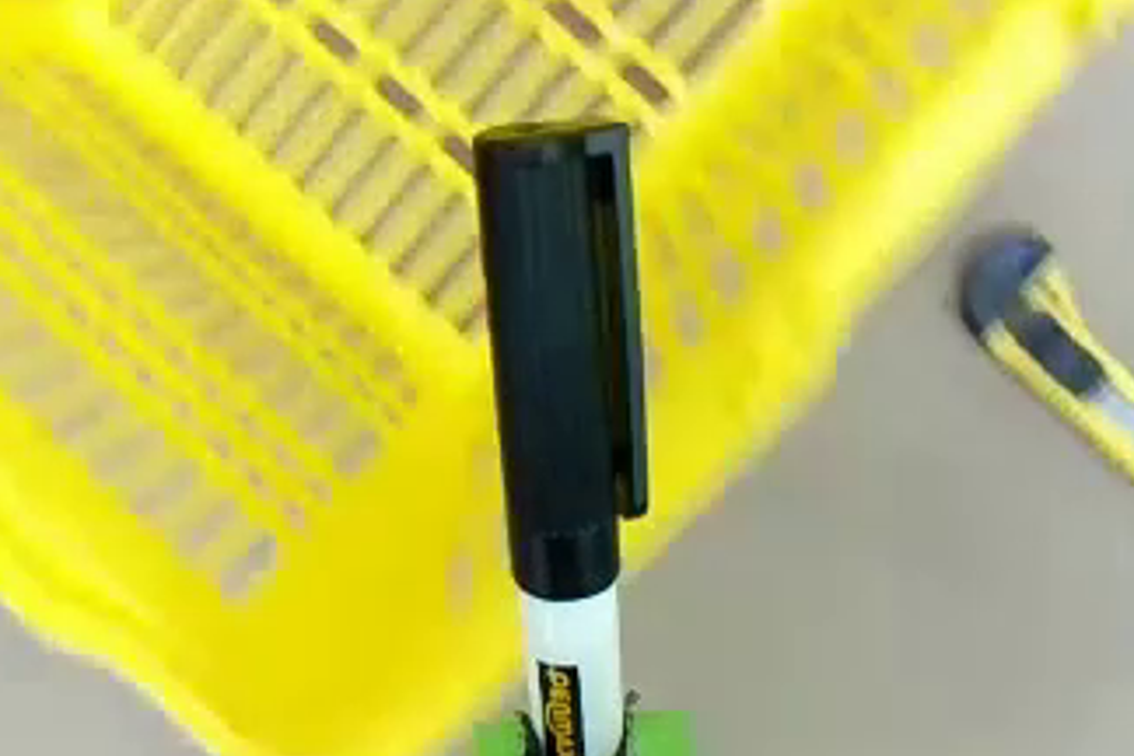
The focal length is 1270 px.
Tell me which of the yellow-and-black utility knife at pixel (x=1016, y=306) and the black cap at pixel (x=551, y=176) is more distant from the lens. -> The yellow-and-black utility knife is deeper.
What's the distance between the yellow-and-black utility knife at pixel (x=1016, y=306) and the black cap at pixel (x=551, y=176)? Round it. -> My estimate is 30 centimeters.
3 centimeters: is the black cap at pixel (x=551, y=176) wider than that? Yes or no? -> no
